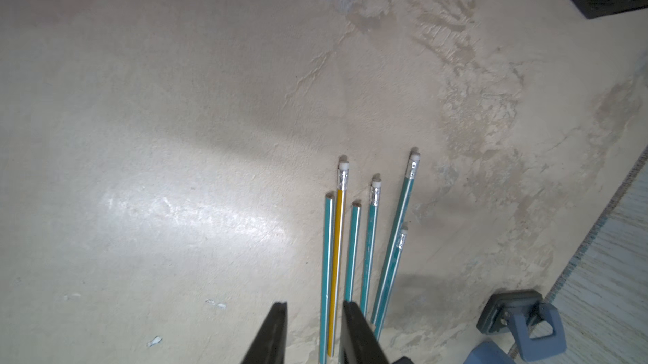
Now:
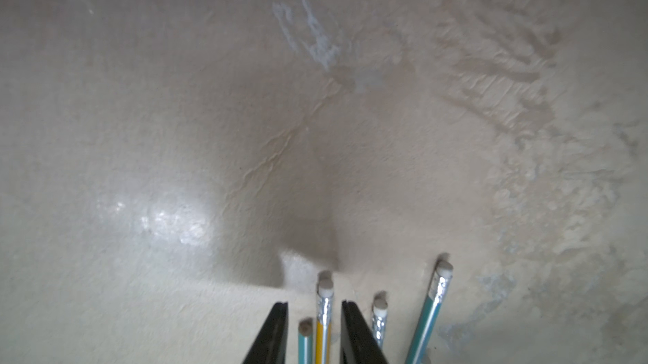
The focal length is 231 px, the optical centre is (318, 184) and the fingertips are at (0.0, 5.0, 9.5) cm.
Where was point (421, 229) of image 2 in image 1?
[400, 128]
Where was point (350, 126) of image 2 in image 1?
[359, 53]
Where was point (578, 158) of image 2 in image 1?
[490, 84]
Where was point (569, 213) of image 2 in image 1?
[488, 123]
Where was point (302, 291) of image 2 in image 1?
[328, 169]
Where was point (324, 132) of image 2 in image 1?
[345, 55]
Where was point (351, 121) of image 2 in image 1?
[360, 49]
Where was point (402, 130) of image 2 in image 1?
[389, 58]
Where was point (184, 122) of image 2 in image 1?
[266, 43]
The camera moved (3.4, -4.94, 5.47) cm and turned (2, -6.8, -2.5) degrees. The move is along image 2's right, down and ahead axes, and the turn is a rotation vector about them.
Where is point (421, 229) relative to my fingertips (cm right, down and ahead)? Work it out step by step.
Same point in image 1: (400, 128)
Lens distortion: small, but non-square pixels can throw off triangulation
Depth by eye ~ 10.7 cm
Right of the camera ~ 4.8 cm
Down from the camera ~ 1.9 cm
From the fingertips = (right, down, depth) - fingertips = (4.8, 1.9, 10.7) - (0.0, 5.0, 9.5) = (4.8, -3.1, 1.2) cm
Between the fingers? no
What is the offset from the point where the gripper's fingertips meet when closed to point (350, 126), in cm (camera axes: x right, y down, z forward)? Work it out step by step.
Same point in image 1: (359, 53)
Lens distortion: small, but non-square pixels can throw off triangulation
Depth by eye ~ 8.6 cm
Right of the camera ~ 1.2 cm
Down from the camera ~ -2.0 cm
From the fingertips = (right, down, depth) - fingertips = (1.2, -2.0, 8.6) - (0.0, 5.0, 9.5) = (1.2, -7.0, -0.9) cm
Between the fingers? no
